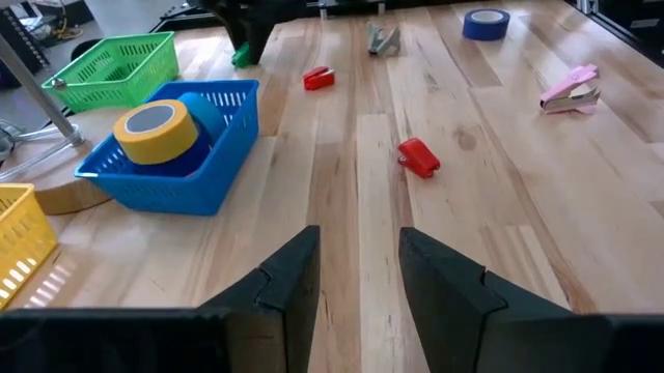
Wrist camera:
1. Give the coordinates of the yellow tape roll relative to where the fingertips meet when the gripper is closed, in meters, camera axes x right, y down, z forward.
(-0.156, -0.068, 0.164)
